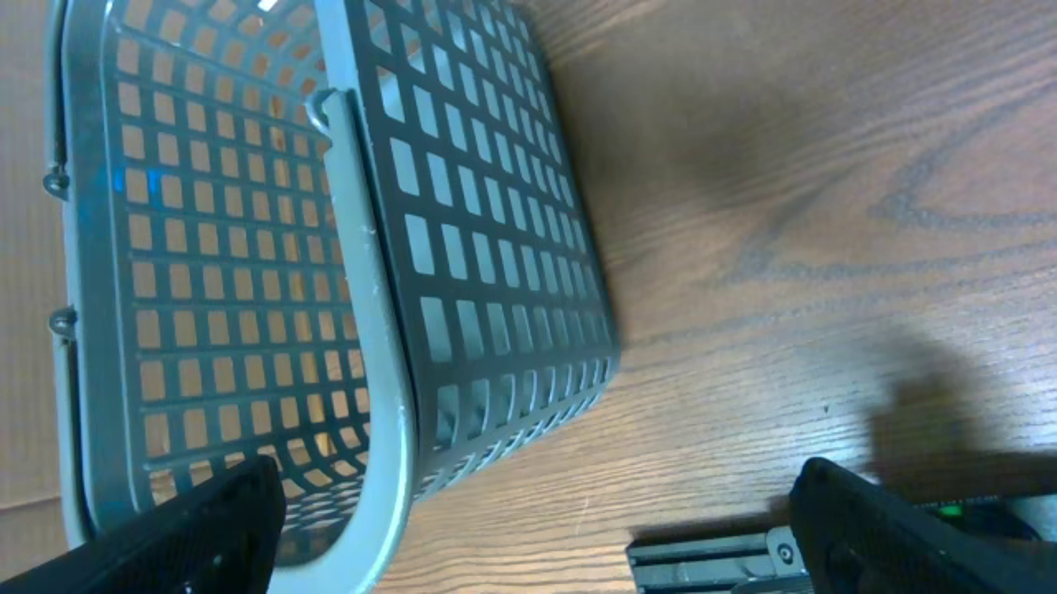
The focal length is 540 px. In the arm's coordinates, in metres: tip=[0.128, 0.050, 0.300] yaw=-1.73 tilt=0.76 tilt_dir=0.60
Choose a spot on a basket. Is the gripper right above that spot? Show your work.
Basket: pixel (339, 312)
Going straight down, the gripper lands at: (787, 378)
Gap right in the image ≈ -0.357 m
Gap up in the image ≈ 0.045 m
Image right, in the arm's axes = (cos(yaw), sin(yaw)) = (cos(-1.73), sin(-1.73)) = (-0.159, -0.987)
Image up, in the arm's axes = (-sin(yaw), cos(yaw)) = (0.987, -0.159)
Move = gap right * image right + gap up * image up = -0.357 * (-0.159, -0.987) + 0.045 * (0.987, -0.159) = (0.101, 0.345) m
New position = tip + move = (0.128, 0.050) + (0.101, 0.345) = (0.229, 0.395) m
Distance to move = sqrt(0.101^2 + 0.345^2) = 0.359 m
Lined up (within 0.02 m)? 0.359 >= 0.02, so no
